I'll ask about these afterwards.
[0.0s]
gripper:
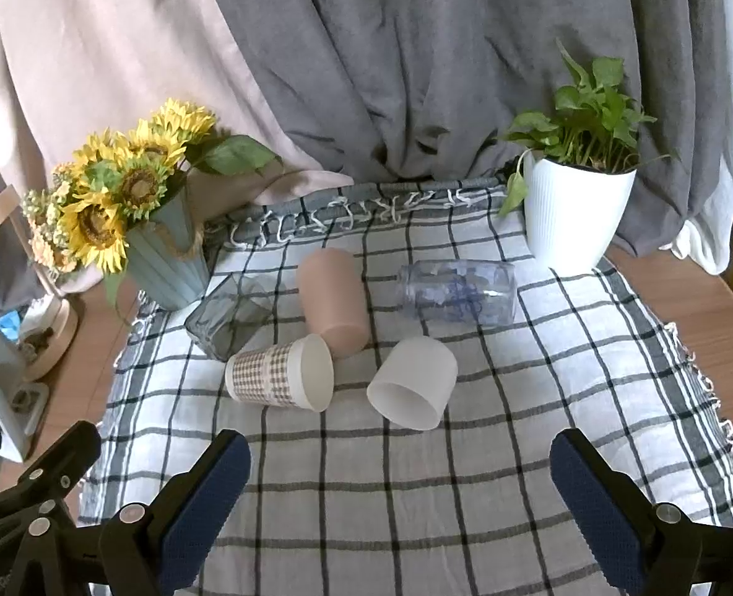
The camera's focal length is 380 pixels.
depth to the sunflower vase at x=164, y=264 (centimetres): 45.1
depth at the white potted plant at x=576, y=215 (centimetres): 37.2
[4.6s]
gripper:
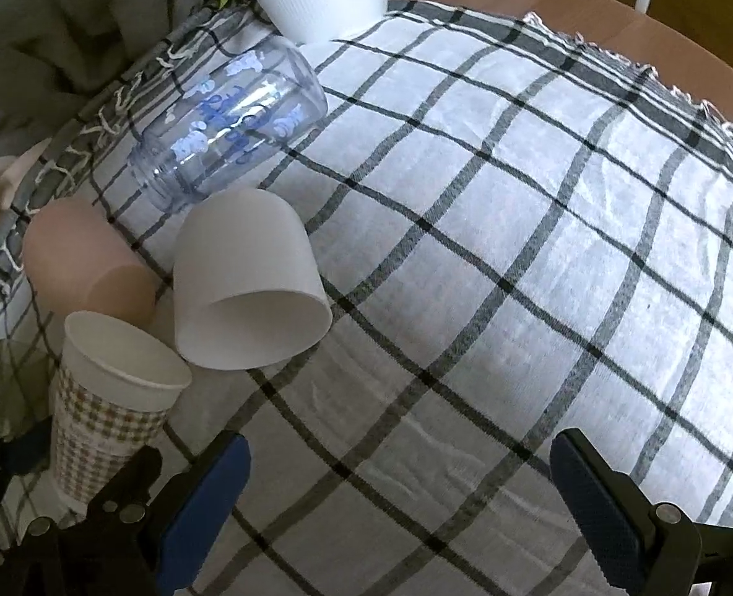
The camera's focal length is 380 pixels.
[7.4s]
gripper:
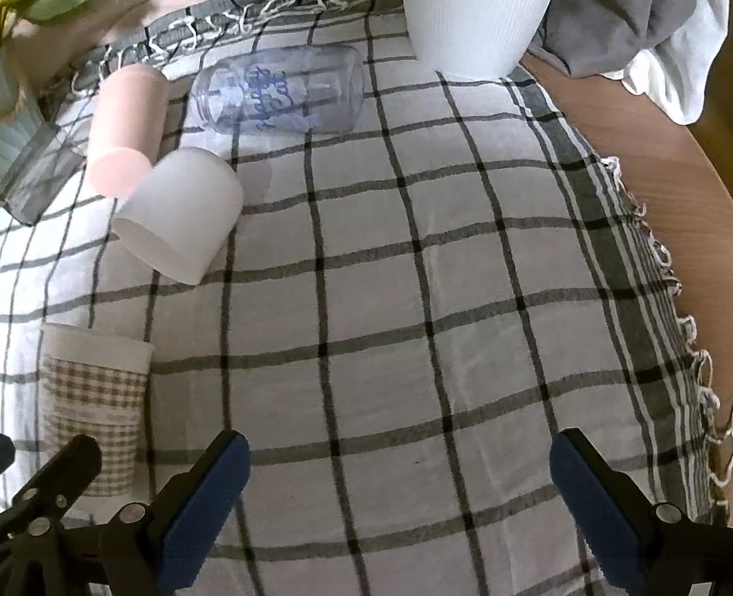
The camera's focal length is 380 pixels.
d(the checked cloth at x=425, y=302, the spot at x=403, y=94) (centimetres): 19.2
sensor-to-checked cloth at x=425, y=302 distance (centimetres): 21.1
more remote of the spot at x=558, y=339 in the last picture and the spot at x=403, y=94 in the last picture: spot at x=403, y=94 in the last picture
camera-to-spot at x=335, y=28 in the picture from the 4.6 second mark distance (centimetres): 27.7
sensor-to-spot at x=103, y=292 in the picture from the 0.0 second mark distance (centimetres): 61.0
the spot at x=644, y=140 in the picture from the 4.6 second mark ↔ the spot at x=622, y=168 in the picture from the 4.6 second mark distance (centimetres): 3.8
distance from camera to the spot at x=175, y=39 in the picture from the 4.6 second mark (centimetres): 31.1
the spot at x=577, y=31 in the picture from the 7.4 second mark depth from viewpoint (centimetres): 28.0
